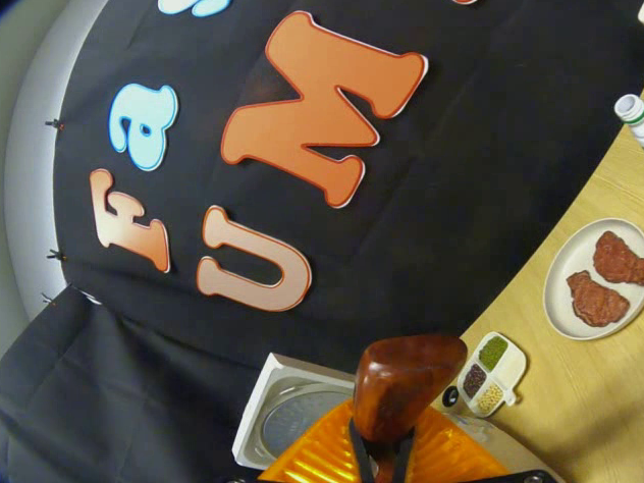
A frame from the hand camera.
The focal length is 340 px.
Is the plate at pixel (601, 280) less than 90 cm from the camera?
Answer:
Yes.
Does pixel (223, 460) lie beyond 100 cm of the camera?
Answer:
No.
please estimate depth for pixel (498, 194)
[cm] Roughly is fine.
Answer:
~57 cm.
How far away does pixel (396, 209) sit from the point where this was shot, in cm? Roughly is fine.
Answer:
~64 cm.
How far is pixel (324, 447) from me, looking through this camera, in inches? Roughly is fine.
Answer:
~4 in.
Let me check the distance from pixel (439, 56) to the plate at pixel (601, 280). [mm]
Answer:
~512 mm.
